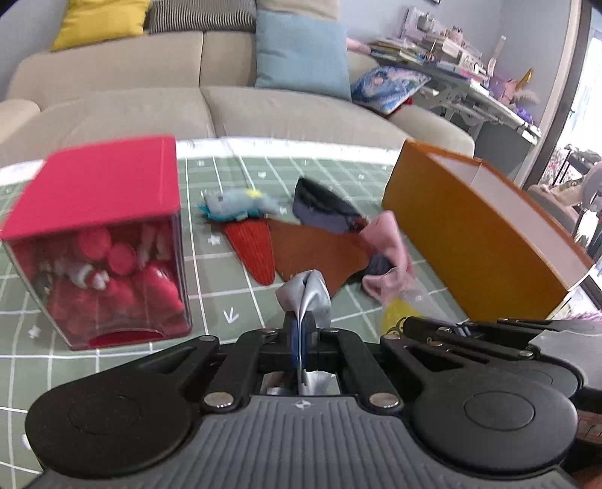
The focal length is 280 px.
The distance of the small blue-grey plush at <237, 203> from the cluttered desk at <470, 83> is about 122cm.
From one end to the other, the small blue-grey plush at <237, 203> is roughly 9cm.
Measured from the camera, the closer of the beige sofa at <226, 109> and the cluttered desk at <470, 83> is the beige sofa.
